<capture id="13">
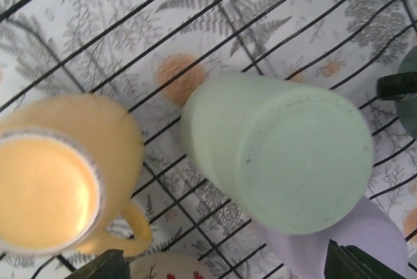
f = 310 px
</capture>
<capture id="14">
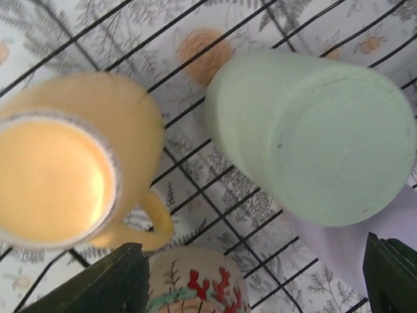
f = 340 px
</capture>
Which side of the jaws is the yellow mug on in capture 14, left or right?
left

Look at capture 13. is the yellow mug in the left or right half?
left

